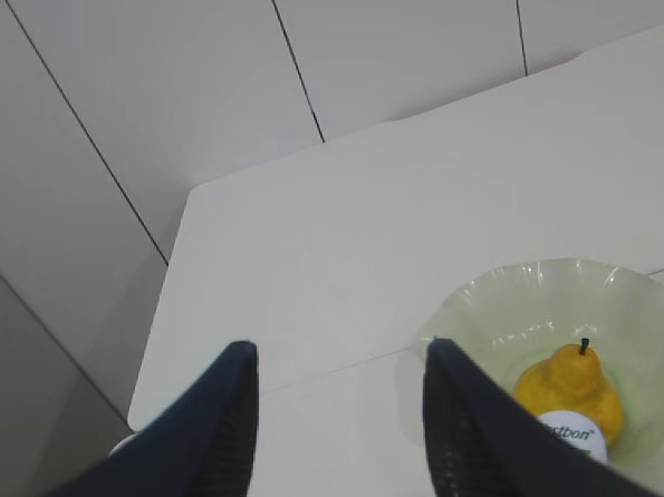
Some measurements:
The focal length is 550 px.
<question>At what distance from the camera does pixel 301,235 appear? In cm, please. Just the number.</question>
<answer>80.8</answer>
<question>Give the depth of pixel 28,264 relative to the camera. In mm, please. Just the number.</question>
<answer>1136</answer>
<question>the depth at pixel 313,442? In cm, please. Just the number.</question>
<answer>50.6</answer>
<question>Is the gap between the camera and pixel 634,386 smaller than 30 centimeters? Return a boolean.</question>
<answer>false</answer>
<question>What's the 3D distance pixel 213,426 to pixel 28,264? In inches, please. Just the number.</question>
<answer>47.8</answer>
